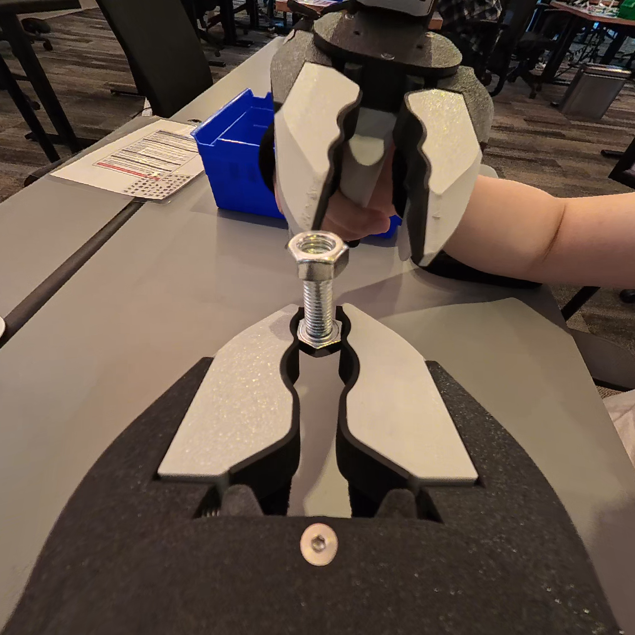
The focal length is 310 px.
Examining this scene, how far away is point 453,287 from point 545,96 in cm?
480.2

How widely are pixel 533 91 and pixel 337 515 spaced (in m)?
5.015

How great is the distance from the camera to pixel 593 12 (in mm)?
3054

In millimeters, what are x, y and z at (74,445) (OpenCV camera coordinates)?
(-187, 100, 242)

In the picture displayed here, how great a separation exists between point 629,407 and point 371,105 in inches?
16.49

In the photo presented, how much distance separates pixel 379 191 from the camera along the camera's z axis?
0.189 meters

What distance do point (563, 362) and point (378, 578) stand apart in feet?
1.253

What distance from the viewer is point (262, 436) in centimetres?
7.0

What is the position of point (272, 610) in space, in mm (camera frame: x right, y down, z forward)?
(-6, 40, 41)

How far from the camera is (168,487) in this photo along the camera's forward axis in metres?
0.060

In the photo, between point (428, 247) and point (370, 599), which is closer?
point (370, 599)

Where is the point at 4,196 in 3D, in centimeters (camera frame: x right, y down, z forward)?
(-165.6, -64.0, 170.6)

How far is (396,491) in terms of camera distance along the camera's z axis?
59 mm

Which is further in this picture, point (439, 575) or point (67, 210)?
point (67, 210)

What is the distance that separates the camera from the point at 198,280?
371 mm

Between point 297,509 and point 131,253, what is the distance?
352mm

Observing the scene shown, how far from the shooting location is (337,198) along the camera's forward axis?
0.628 feet

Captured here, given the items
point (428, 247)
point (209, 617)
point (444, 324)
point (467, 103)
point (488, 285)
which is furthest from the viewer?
point (488, 285)

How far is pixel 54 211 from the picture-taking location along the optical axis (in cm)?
44.0

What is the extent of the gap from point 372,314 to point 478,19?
7.070 feet

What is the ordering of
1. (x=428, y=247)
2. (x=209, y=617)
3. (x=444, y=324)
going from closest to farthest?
(x=209, y=617), (x=428, y=247), (x=444, y=324)

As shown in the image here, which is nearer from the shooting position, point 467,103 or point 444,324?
point 467,103

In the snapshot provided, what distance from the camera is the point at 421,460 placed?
0.214ft
